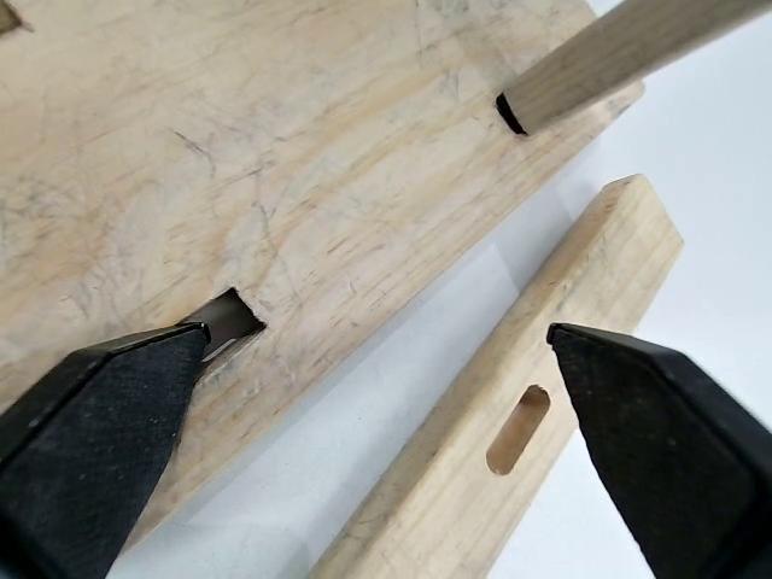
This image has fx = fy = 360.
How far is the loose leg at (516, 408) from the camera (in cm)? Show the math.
Physical size ~ 4.2 cm
Edges: (464, 369), (565, 445)
Apparent size = sqrt((565 - 464)**2 + (445 - 369)**2) = 126 px
Distance = focal length * physical size / apparent size = 360 * 4.2 / 126 = 12.0 cm
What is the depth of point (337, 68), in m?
0.111
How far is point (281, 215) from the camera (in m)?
0.101
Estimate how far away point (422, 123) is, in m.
0.117
